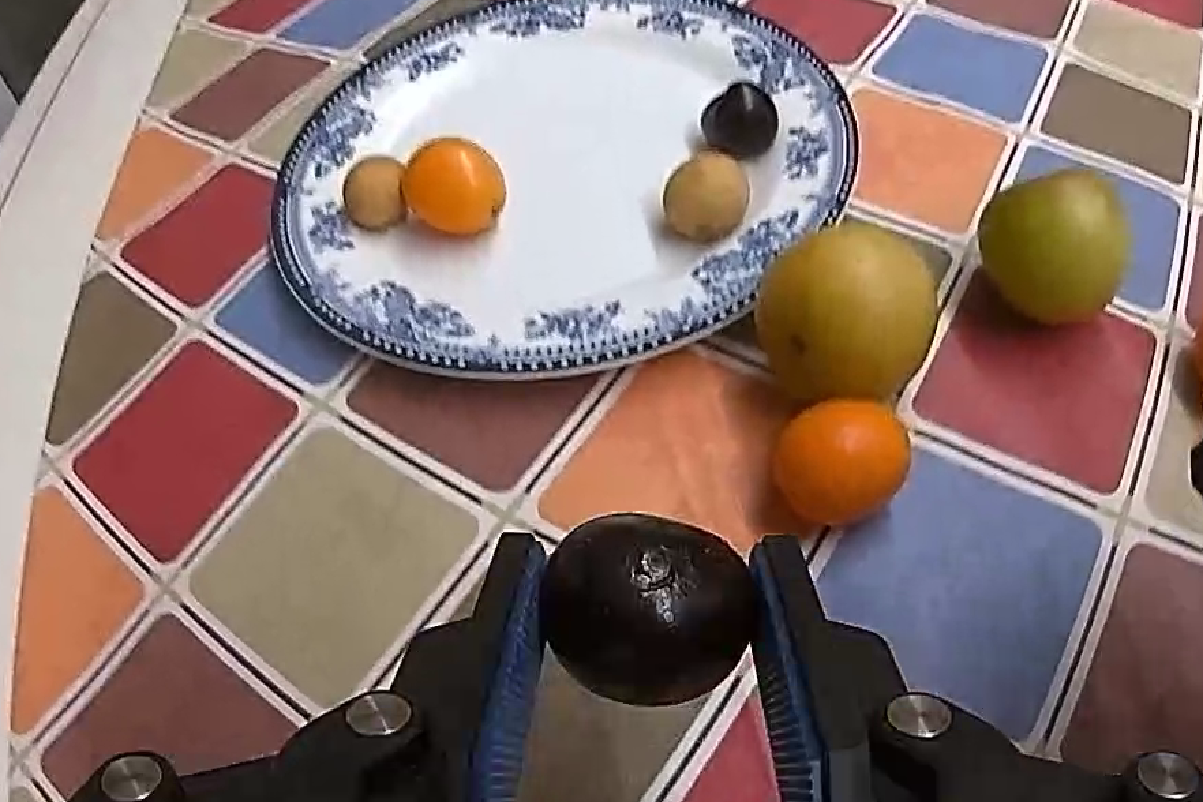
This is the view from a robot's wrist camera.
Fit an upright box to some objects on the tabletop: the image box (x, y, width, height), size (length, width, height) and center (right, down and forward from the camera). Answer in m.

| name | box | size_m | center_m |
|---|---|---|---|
| green apple | [978, 168, 153, 157] | [0.045, 0.031, 0.046] | [0.135, -0.038, 0.222] |

